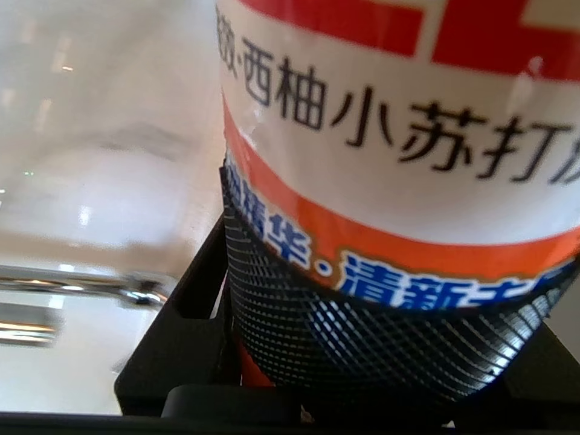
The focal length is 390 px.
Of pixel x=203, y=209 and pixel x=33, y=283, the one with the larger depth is pixel x=203, y=209.
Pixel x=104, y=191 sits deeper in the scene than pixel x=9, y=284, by 86 mm.
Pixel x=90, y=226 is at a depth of 462 mm.
